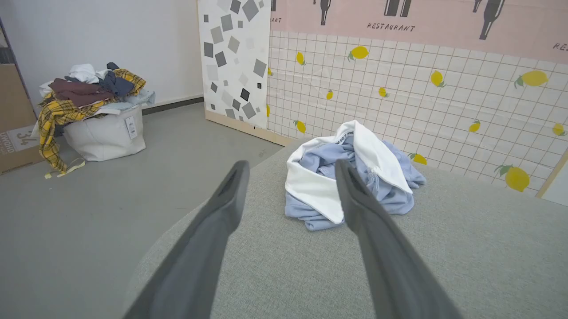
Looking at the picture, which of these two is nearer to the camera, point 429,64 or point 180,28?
point 429,64

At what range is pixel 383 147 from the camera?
1.146 feet

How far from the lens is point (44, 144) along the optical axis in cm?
96.4

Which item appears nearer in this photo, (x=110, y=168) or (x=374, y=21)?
(x=374, y=21)

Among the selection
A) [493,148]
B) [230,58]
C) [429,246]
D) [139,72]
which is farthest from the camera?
[139,72]

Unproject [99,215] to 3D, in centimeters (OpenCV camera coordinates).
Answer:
(-71.9, 25.7, 82.3)

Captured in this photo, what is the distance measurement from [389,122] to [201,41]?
4.015 ft

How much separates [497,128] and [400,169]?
2.540 ft

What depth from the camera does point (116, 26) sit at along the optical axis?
1362 mm

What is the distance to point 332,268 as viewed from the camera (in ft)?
0.84

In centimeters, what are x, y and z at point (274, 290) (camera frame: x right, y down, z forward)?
(-0.9, 15.6, 23.6)

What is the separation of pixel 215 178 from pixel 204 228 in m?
1.04

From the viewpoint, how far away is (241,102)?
141.0cm

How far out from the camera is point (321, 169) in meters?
0.35

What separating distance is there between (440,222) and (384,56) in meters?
0.78

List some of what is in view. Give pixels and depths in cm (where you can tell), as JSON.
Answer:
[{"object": "brown cardboard box", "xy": [15, 128]}, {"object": "light blue polo shirt", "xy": [394, 190], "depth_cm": 32.1}]

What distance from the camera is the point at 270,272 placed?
253 mm

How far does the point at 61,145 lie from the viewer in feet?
4.13
